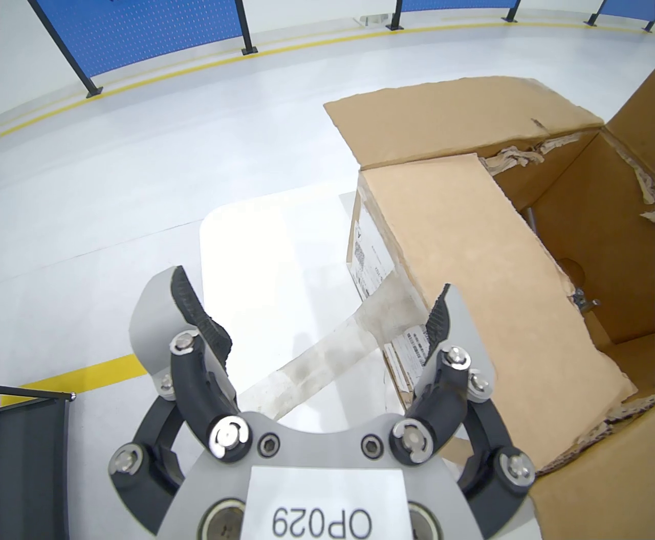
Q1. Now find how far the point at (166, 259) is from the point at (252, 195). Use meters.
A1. 0.52m.

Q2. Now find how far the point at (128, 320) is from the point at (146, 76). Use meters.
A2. 2.27m.

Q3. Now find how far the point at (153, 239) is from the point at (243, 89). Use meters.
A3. 1.38m.

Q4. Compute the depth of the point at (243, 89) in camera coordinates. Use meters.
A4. 1.78m.

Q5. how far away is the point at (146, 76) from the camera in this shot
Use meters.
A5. 1.99m.

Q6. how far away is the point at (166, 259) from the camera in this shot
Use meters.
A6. 1.14m.

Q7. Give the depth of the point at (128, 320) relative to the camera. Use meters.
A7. 1.01m.

